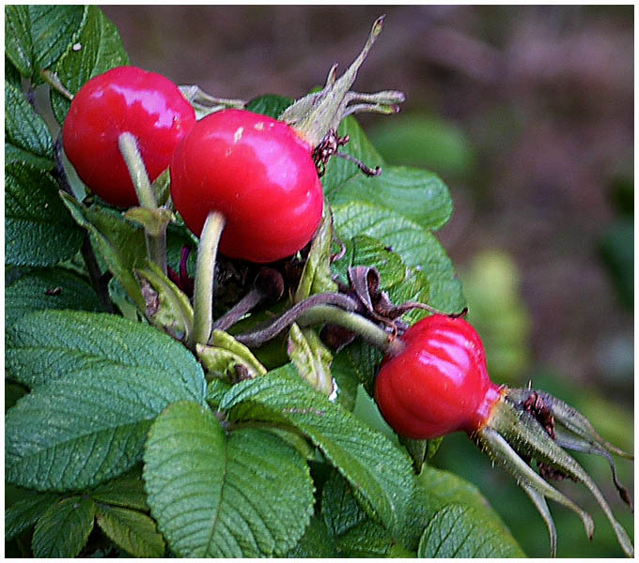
Give me the range from the camera to the green stem at (144, 195). roughly 7.3 inches
distance from the round red fruit at (248, 185) to the green stem at (144, 195)? roughly 0.7 inches
How far apart, point to point, are the surface at (181, 330) and the surface at (288, 210)? roughly 1.0 inches
Estimate depth: the round red fruit at (248, 185). roughly 7.0 inches
depth of the surface at (366, 278) roughly 7.4 inches
Tell me how far it is between the surface at (10, 453) and the surface at (366, 278). roughly 2.3 inches
How far away does the surface at (181, 330) sit from the point where this was shot? roughly 7.2 inches
